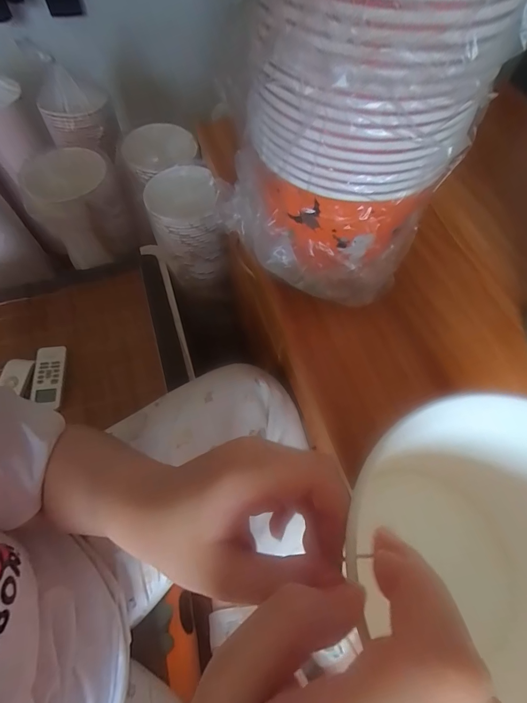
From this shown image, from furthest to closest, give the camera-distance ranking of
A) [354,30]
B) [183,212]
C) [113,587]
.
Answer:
1. [183,212]
2. [113,587]
3. [354,30]

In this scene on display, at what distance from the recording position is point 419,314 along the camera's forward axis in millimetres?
362

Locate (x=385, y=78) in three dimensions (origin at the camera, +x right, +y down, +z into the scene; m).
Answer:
(0.067, -0.149, 0.190)

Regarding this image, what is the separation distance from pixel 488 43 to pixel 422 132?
1.89 inches

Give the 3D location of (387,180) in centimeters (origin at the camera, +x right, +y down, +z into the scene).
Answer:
(8.8, -12.1, 24.8)

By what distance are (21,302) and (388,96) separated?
2.658 feet

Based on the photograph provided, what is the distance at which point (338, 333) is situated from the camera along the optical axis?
38.6cm

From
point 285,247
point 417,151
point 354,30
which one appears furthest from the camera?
point 285,247

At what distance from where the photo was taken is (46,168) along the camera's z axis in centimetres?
75.4

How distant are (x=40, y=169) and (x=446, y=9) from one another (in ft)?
2.786

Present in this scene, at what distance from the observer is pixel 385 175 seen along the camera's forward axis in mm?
244

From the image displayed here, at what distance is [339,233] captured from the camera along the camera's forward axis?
0.301 metres

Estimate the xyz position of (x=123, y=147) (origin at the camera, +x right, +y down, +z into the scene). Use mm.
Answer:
(-332, -484, 829)

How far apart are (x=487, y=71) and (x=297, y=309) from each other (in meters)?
0.246

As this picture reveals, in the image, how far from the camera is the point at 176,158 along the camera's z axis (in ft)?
2.552

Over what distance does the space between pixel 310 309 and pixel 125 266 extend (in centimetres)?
56.5

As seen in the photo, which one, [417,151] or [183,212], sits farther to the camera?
[183,212]

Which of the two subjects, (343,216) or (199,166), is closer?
(343,216)

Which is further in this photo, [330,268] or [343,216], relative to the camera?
[330,268]

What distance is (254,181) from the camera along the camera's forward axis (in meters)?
0.319

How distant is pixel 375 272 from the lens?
0.345m

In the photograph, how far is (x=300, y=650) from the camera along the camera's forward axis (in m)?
0.113

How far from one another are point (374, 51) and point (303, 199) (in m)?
0.107
